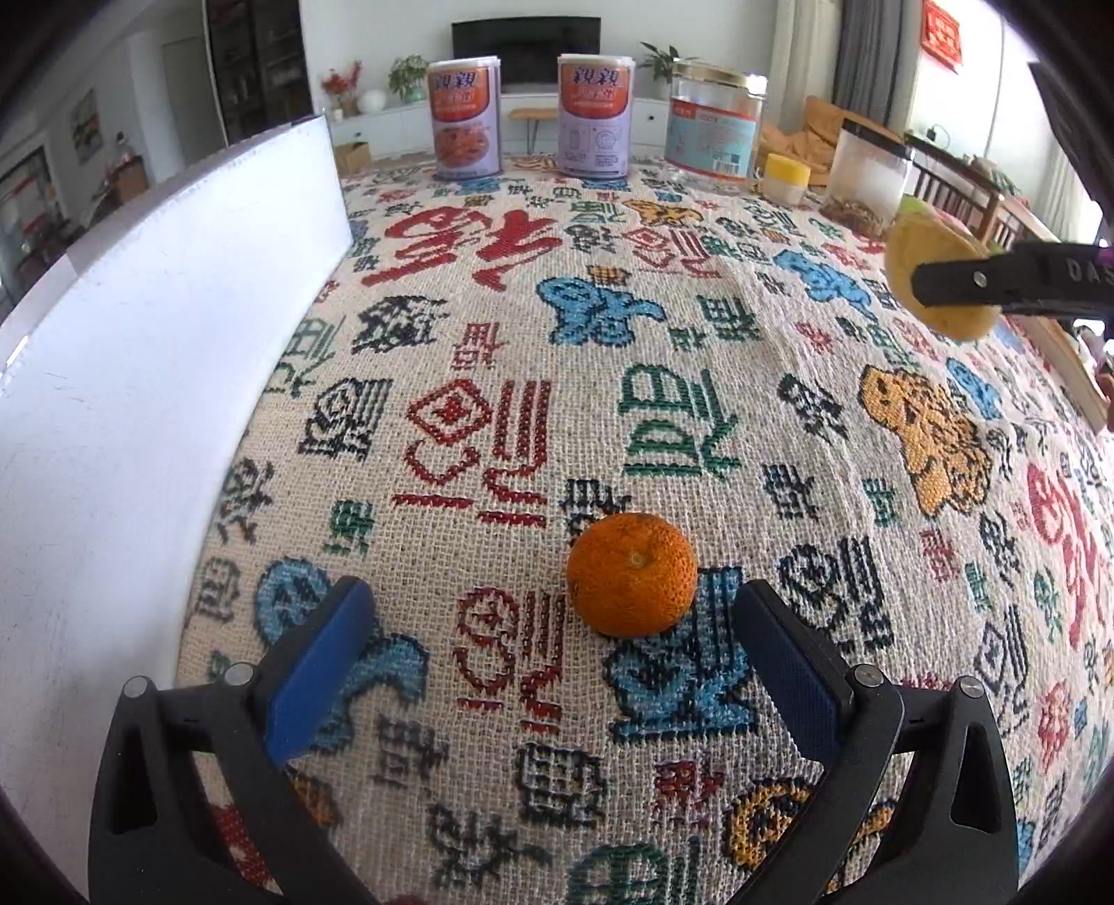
Question: Ignore everything else; how wide is the small orange? Answer in cm. Digits only.
Answer: 3.1

